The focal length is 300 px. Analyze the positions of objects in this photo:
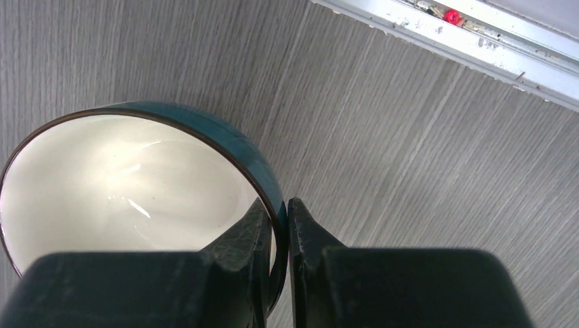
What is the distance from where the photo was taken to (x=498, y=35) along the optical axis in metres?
0.180

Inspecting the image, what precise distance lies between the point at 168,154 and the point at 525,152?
0.655 feet

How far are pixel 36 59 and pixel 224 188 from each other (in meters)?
0.144

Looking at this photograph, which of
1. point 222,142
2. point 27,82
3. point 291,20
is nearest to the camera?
point 222,142

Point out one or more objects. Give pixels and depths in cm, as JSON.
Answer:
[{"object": "teal bowl", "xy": [130, 184], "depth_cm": 14.9}]

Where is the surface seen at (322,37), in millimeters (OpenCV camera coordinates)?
(20, -71, 160)

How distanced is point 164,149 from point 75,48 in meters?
0.095

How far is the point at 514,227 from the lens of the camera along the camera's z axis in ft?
0.616

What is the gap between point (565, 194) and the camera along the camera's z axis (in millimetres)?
178

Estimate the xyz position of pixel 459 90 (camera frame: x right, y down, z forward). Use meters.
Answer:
(0.096, -0.043, 0.163)

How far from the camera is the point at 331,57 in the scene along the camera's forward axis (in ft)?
0.535

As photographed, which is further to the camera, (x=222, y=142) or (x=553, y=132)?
(x=553, y=132)

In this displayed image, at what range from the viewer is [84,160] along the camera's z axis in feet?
0.427

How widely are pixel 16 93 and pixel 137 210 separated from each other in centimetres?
12.2

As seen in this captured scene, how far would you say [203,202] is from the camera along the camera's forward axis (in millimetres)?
157

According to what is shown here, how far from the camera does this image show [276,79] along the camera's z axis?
170mm

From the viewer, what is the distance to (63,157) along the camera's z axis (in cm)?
12.1
